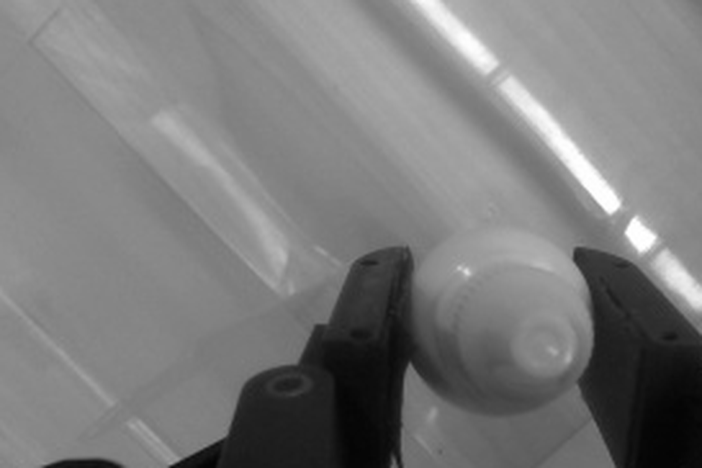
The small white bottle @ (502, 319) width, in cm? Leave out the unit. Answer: 2.7
